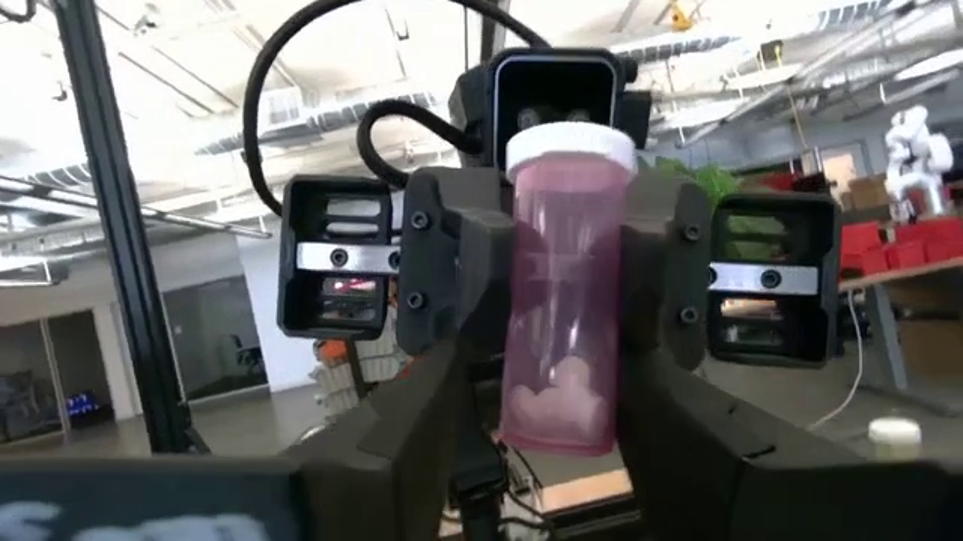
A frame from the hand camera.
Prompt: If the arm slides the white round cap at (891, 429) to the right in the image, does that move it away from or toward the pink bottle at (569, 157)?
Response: Away from

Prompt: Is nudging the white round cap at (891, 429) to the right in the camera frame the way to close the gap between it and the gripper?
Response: No

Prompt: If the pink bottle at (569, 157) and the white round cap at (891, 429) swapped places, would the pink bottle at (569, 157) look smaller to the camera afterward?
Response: Yes

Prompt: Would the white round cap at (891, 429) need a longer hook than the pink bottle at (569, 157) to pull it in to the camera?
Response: Yes

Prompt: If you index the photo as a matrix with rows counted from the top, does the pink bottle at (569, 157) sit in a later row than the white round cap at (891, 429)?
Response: No

